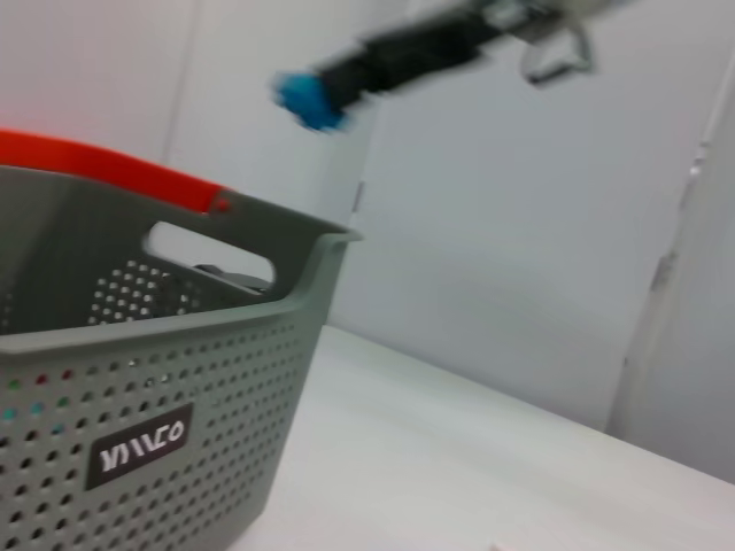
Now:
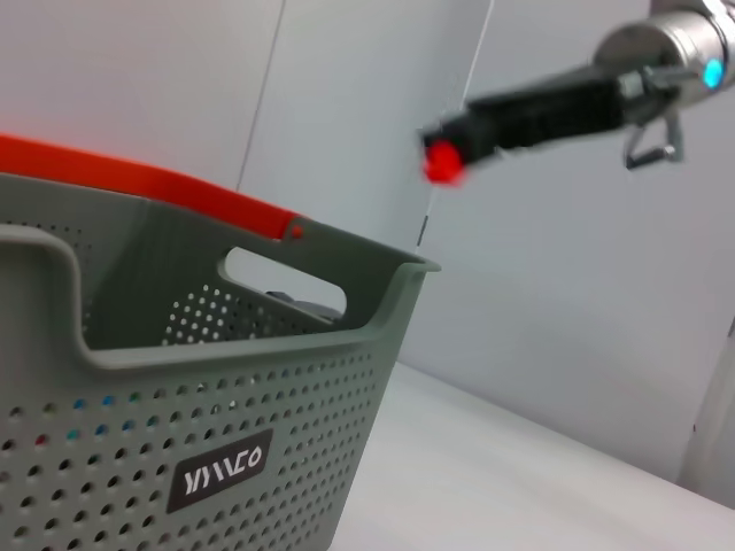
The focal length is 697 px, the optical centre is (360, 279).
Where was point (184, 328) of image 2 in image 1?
[111, 305]
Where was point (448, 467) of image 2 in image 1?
[384, 429]
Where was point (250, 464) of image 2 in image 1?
[172, 438]
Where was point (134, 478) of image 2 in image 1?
[48, 458]
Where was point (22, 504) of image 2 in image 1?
out of view
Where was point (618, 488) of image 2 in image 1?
[547, 440]
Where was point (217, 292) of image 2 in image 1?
[143, 267]
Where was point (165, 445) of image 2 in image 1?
[79, 425]
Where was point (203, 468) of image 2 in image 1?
[121, 445]
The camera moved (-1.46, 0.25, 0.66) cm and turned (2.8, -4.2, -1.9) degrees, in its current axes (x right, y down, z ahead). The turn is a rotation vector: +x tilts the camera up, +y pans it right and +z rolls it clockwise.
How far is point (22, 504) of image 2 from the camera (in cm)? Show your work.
In image 1: out of view, so can't triangulate
Depth ≈ 21.2 cm
